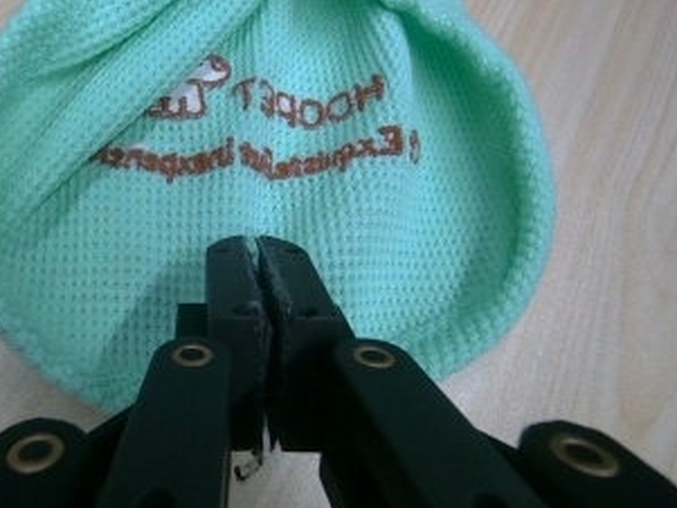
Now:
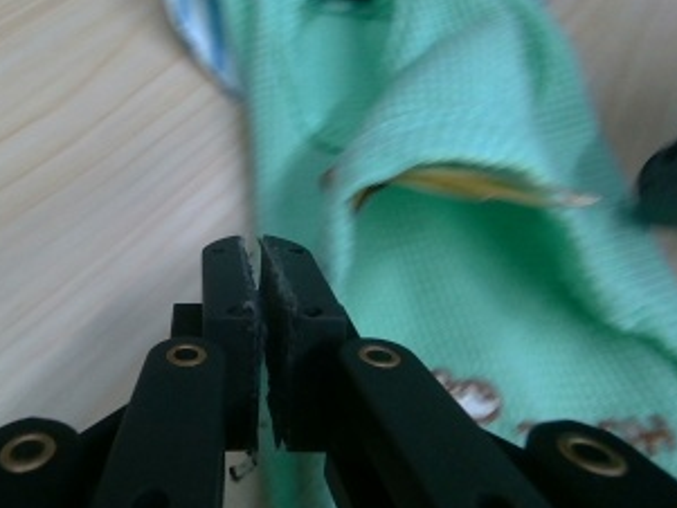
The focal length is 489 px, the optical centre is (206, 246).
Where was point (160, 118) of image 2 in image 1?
out of view
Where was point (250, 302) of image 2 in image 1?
on the gripper
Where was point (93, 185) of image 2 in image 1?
out of view
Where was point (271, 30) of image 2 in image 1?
out of view
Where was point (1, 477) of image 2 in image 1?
on the gripper
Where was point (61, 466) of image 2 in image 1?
on the gripper
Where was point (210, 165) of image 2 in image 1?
out of view
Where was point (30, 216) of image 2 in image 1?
out of view
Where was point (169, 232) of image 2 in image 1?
out of view
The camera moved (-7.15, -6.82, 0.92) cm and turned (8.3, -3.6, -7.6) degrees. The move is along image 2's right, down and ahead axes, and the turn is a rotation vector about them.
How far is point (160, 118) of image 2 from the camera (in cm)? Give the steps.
Match in image 1: out of view, so can't triangulate
Depth: about 15.7 cm
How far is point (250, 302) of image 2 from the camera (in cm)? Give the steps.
Match in image 1: it moves with the camera, so can't triangulate
Depth: about 7.8 cm
